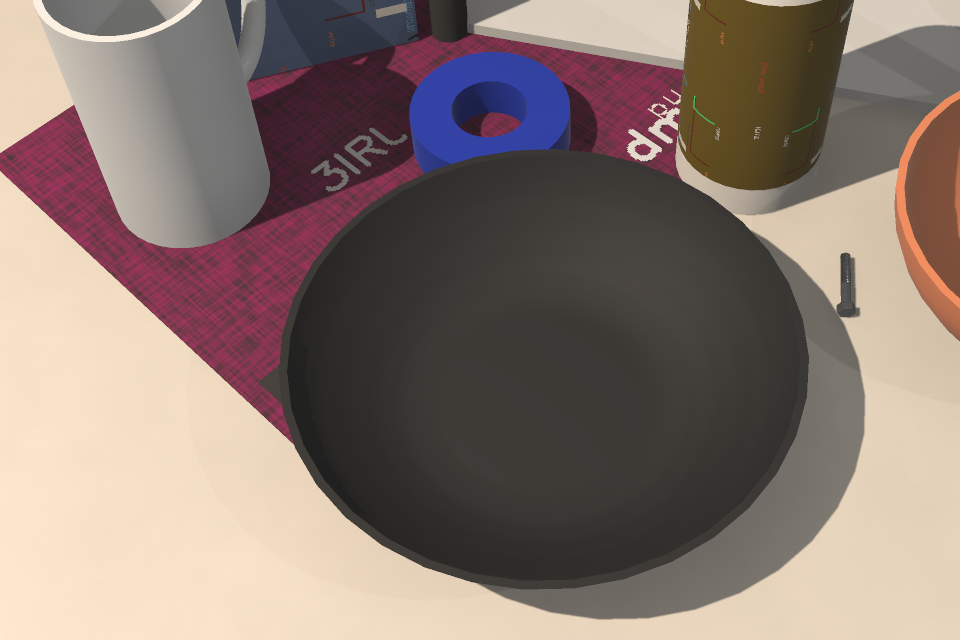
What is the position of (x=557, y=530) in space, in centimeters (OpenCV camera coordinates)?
(2.7, 7.3, 49.0)

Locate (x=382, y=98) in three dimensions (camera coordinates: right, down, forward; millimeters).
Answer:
(-43, -98, 624)

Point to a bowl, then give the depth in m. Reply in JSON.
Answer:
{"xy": [543, 369], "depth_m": 0.532}

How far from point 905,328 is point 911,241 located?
0.177 feet

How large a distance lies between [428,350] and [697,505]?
0.401 feet

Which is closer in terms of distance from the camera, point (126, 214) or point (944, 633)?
point (944, 633)

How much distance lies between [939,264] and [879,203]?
0.04 m

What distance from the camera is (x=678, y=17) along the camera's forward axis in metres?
0.64

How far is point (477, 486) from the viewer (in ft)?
1.66

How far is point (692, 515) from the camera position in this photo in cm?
47.4

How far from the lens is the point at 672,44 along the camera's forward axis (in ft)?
2.05

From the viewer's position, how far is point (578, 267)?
55.3 cm

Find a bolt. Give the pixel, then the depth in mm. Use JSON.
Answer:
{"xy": [845, 279], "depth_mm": 549}

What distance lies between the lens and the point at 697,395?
518 millimetres

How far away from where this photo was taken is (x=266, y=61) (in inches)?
24.69

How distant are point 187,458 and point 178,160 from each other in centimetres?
11.3

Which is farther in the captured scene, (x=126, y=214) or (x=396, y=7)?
(x=396, y=7)

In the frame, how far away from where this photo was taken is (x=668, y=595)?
482mm

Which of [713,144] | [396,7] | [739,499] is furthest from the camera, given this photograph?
[396,7]
